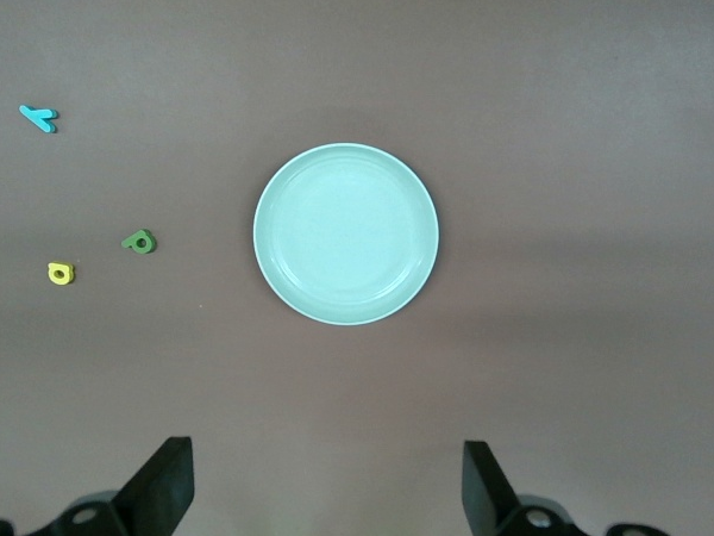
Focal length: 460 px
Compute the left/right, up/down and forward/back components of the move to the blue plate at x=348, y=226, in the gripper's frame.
0.2 cm to the left; 8.1 cm up; 35.8 cm forward
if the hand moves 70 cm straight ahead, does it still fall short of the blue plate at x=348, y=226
nope
